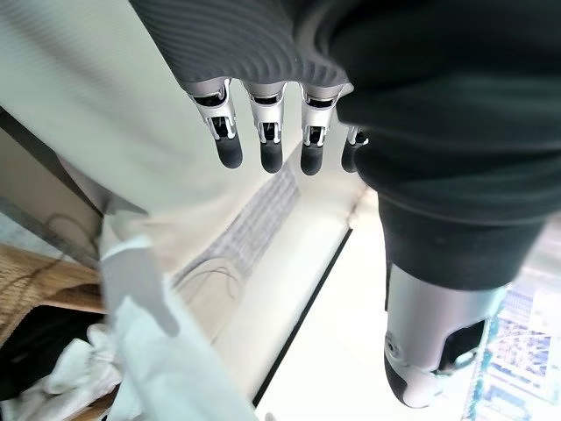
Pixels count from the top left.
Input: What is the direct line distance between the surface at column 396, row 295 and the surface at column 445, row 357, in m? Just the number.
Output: 0.030
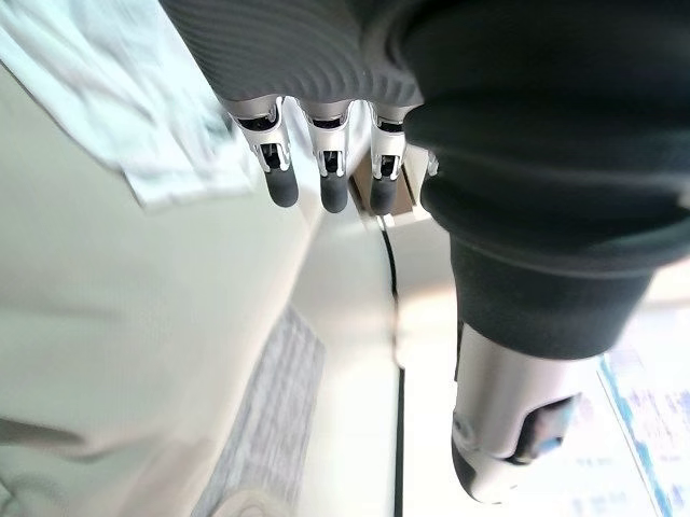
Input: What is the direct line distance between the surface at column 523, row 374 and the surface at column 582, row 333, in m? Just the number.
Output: 0.015
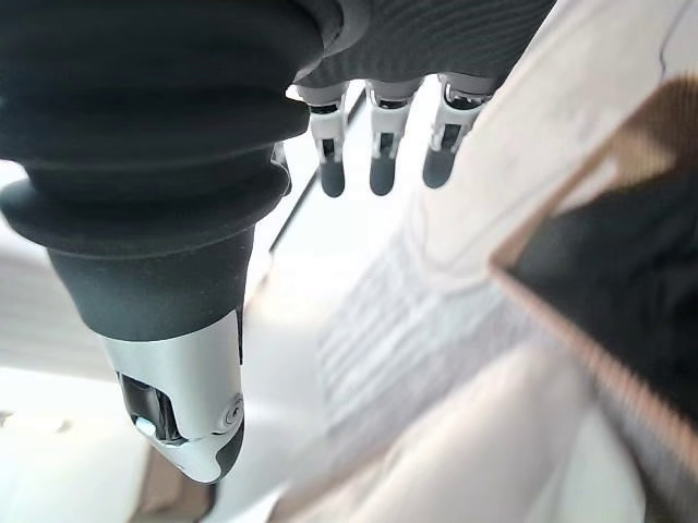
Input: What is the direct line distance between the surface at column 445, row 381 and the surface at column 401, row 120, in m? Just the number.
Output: 0.661
